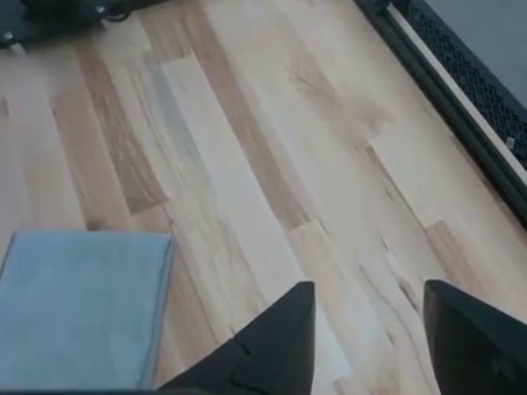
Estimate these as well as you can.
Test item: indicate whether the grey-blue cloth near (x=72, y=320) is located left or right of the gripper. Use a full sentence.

Relative to the gripper, the grey-blue cloth near (x=72, y=320) is on the left.

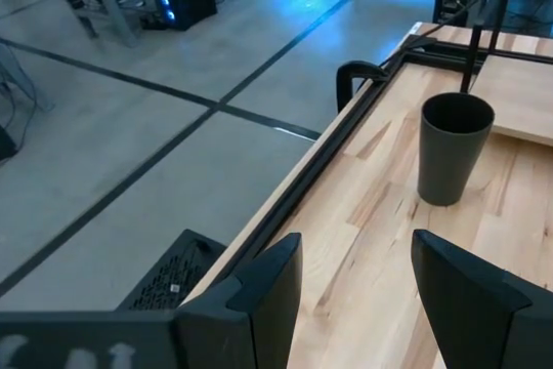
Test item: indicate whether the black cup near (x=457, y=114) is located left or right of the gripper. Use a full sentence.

Relative to the gripper, the black cup near (x=457, y=114) is on the right.

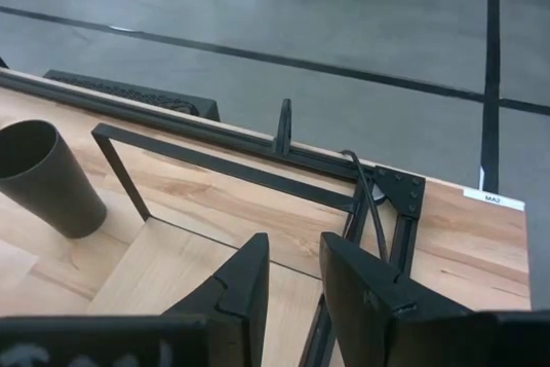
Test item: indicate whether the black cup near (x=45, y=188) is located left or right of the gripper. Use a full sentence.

Relative to the gripper, the black cup near (x=45, y=188) is on the left.

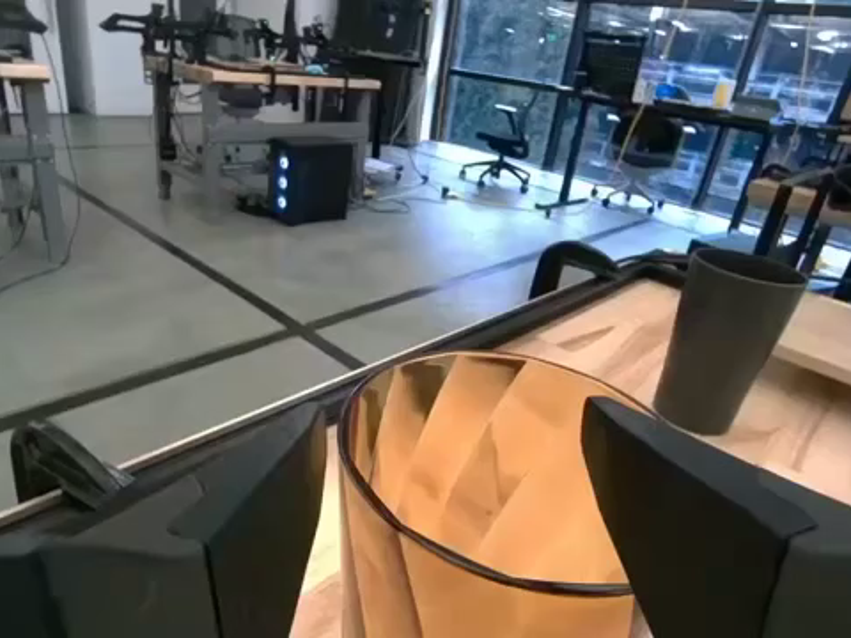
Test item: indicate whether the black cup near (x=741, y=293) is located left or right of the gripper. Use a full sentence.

Relative to the gripper, the black cup near (x=741, y=293) is on the right.

